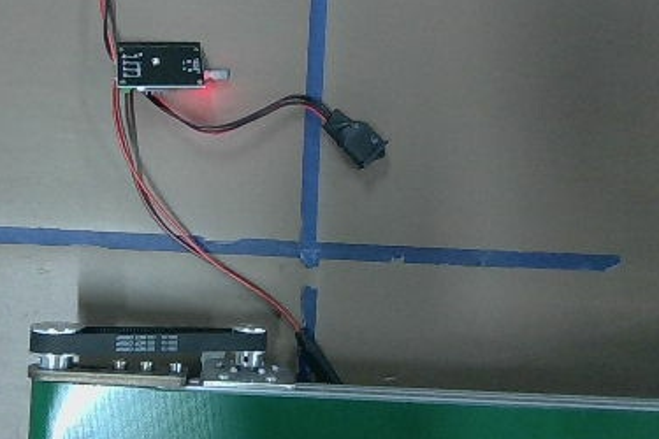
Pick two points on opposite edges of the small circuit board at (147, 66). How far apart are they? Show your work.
Actual size ≈ 5.2 cm
Edges: (116, 66), (206, 66)
Size in pixels = 206 - 116 = 90 px
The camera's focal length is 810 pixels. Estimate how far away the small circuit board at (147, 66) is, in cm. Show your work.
Depth = focal length * actual size / size in pixels = 810 * 5.2 / 90 = 46.8 cm
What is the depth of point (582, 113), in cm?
49.0
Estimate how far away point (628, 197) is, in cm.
48.9
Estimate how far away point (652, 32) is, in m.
0.491
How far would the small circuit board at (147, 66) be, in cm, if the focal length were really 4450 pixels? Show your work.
Depth = focal length * actual size / size in pixels = 4450 * 5.2 / 90 = 257.1 cm
